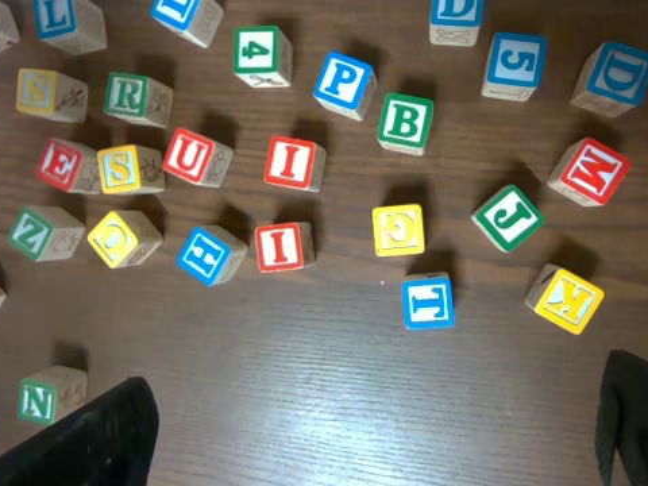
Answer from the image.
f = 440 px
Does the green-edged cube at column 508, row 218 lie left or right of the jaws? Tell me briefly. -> Right, I think.
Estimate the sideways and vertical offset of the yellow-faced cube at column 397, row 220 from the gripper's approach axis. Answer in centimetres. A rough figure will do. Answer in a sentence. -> Go 2 centimetres to the right and 3 centimetres down.
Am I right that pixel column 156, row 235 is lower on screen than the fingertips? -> No.
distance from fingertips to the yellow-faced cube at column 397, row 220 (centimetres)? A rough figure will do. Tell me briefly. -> roughly 18 centimetres
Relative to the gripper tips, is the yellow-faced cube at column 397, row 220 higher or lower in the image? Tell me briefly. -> The yellow-faced cube at column 397, row 220 is higher in the image.
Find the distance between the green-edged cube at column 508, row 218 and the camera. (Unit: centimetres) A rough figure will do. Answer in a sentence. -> I'd say 26 centimetres.
